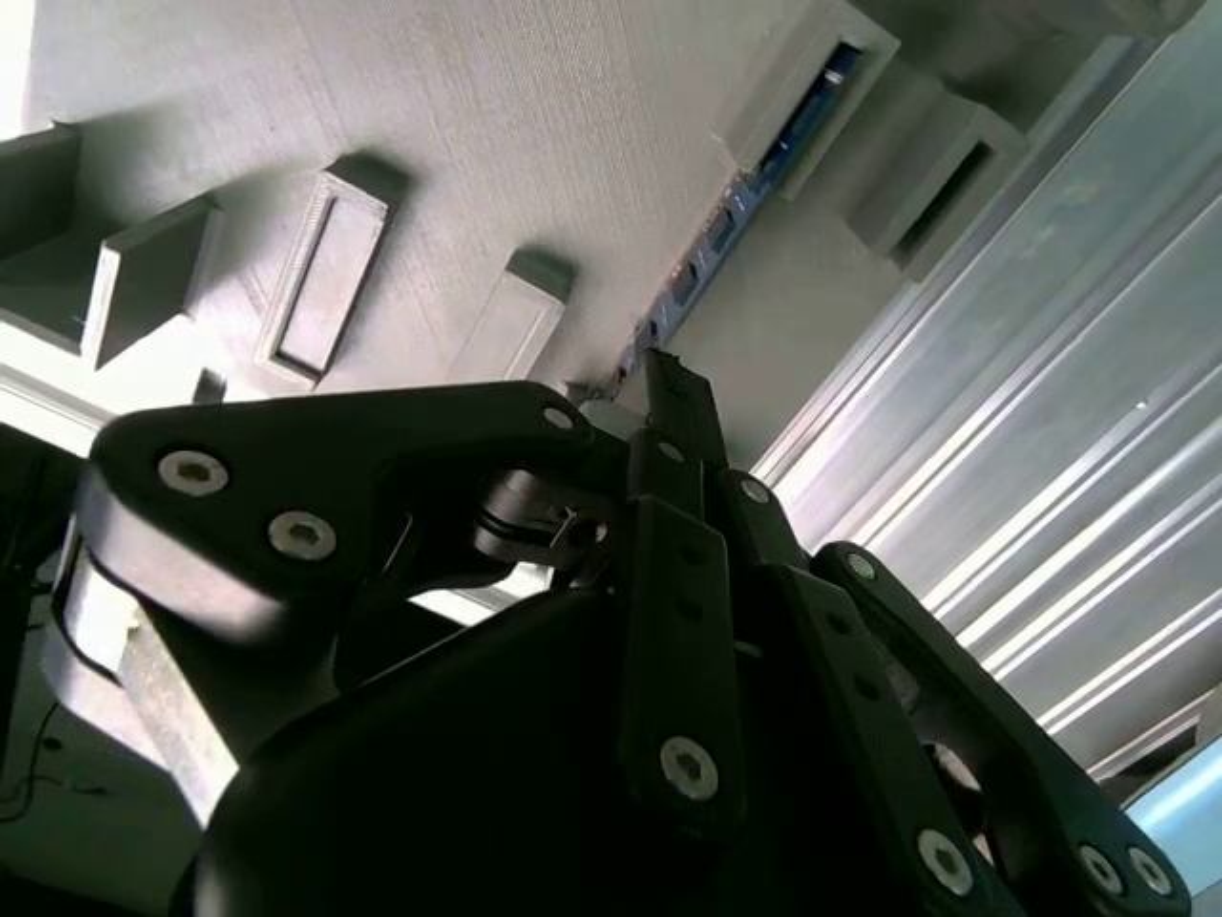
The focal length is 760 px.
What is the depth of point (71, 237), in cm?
19.1
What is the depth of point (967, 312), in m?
0.202
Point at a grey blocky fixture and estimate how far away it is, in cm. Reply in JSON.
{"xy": [358, 191], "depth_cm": 17.4}
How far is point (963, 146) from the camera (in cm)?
15.3
